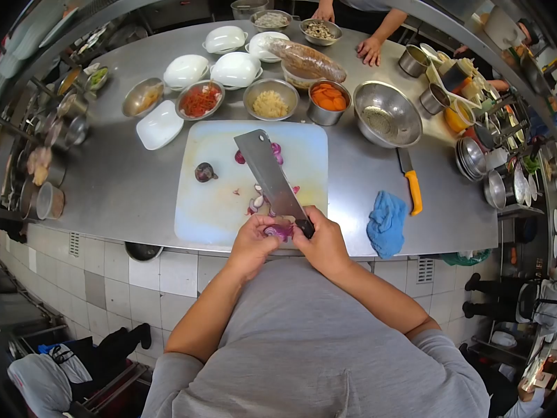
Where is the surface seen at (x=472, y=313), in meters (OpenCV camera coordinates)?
(2.064, 1.108, 1.361)

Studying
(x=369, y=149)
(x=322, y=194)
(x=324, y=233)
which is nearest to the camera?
(x=324, y=233)

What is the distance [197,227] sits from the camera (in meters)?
0.514

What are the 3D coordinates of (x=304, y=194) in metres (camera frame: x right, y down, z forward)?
(0.064, -0.037, 0.532)

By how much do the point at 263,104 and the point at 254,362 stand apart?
2.086ft

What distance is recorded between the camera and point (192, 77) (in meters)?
0.576

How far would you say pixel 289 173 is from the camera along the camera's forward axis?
0.540 m

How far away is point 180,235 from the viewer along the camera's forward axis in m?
0.511

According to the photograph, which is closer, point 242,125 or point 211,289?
point 211,289

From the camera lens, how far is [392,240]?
0.531 m

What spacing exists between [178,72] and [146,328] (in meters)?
1.720

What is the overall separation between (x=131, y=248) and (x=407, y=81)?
2033 mm

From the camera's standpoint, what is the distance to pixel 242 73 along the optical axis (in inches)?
22.20

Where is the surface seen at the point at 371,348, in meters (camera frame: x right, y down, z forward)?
(0.117, 0.174, 0.209)

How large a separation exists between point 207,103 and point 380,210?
1.956 feet

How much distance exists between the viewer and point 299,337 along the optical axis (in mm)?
248

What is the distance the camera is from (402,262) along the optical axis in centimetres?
144.4

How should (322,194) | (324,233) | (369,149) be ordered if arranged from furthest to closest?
1. (369,149)
2. (322,194)
3. (324,233)

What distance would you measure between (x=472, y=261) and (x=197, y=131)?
1643mm

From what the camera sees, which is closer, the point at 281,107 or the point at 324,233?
the point at 324,233

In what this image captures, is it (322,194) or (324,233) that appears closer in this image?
(324,233)

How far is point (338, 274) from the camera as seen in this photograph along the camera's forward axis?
343mm

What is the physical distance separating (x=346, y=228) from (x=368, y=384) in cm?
43.8
